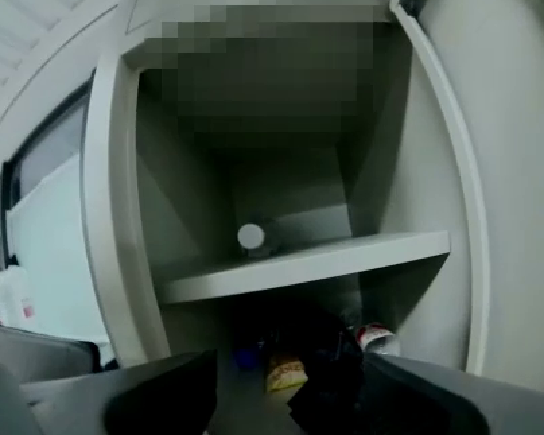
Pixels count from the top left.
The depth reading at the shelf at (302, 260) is 6.1 inches.
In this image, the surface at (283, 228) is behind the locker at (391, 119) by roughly 11.2 inches.
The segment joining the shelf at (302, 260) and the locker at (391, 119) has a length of 8.0 inches.
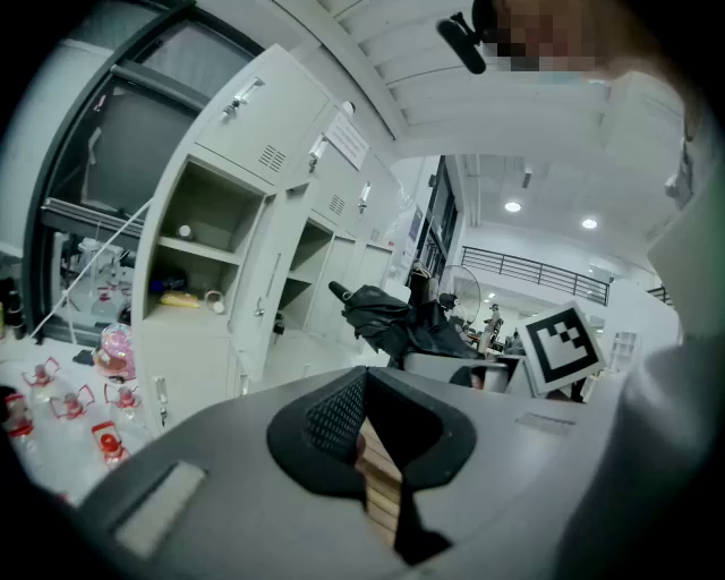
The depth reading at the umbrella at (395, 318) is 9.0 inches.
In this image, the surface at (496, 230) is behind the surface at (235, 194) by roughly 175.1 inches.
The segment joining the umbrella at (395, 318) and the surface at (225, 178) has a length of 20.6 inches.
